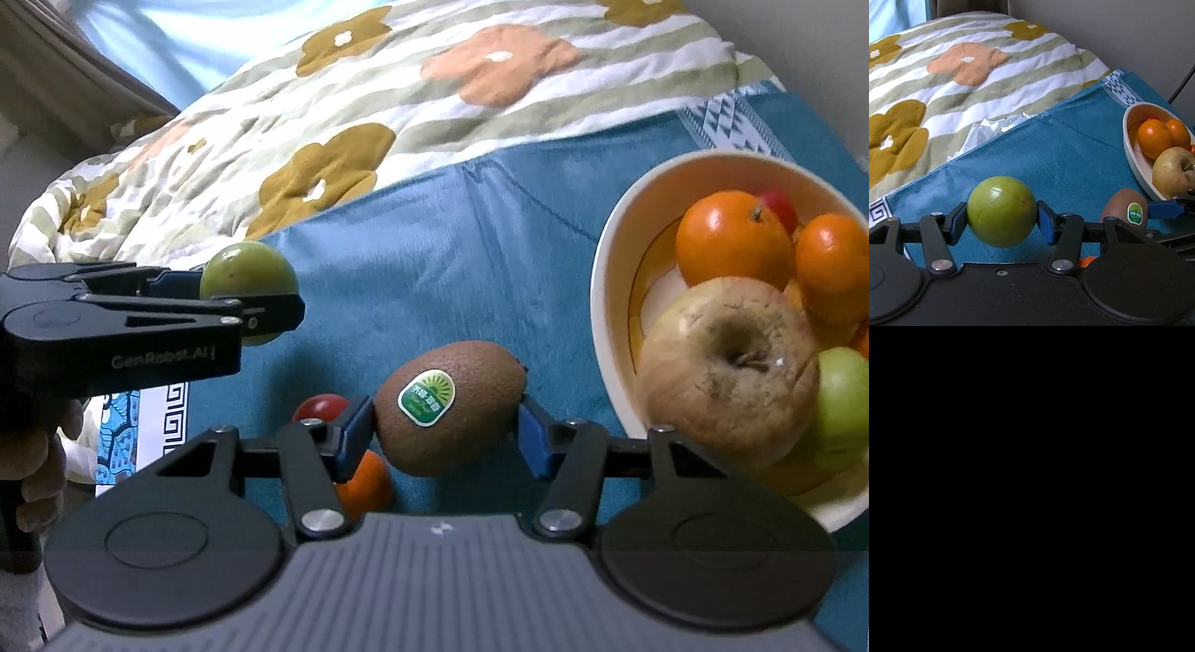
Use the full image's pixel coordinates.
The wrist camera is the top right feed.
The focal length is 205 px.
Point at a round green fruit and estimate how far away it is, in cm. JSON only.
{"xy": [1001, 211], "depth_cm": 12.5}
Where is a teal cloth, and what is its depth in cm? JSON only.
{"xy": [1033, 148], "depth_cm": 25.6}
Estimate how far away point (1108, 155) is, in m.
0.26
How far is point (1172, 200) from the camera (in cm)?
15.2
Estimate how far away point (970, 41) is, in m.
0.76
